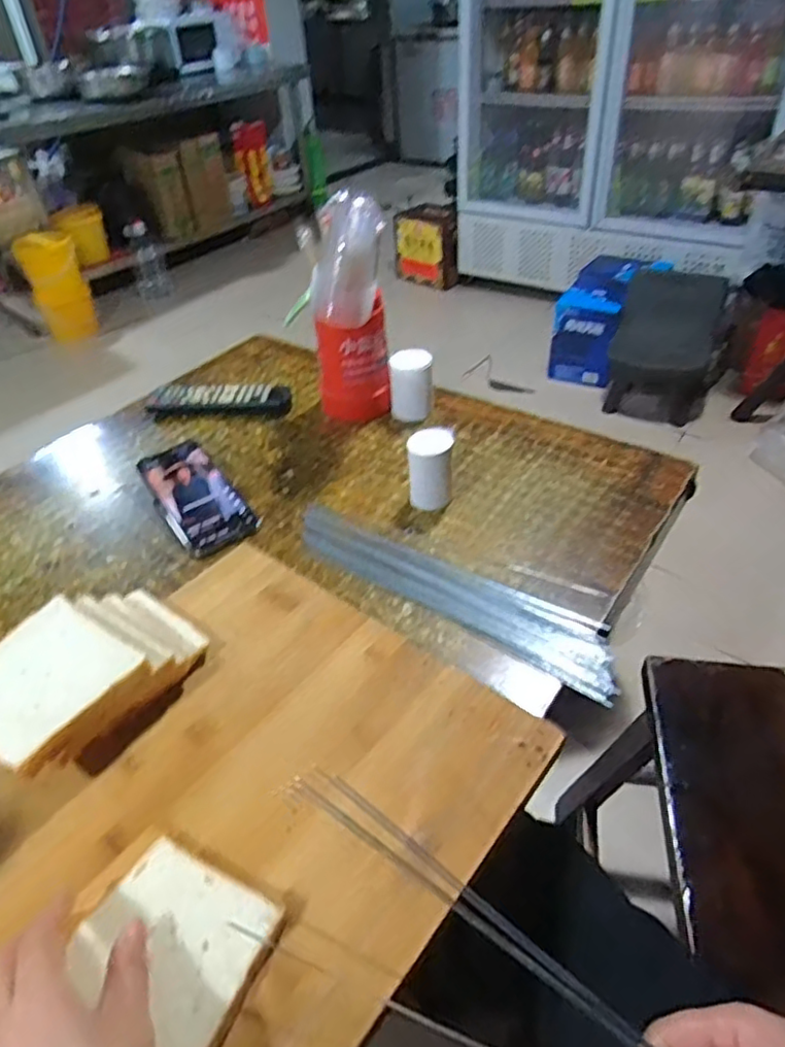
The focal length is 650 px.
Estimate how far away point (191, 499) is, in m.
0.703
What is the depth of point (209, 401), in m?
0.836
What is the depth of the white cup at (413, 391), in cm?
82.2
